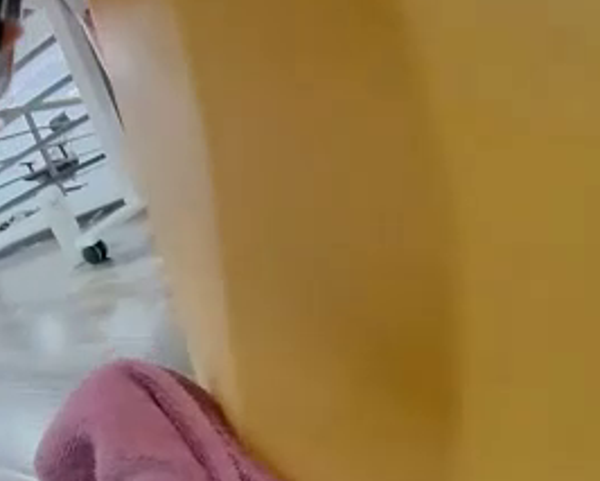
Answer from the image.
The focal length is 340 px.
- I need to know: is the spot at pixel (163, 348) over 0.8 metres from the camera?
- no
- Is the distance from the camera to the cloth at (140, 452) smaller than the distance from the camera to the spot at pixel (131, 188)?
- yes
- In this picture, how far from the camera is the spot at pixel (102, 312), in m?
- 0.470 metres
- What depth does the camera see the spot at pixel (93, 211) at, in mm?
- 1256 millimetres
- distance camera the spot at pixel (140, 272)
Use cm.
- 59.7 centimetres
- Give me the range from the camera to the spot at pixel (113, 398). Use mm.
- 80 millimetres
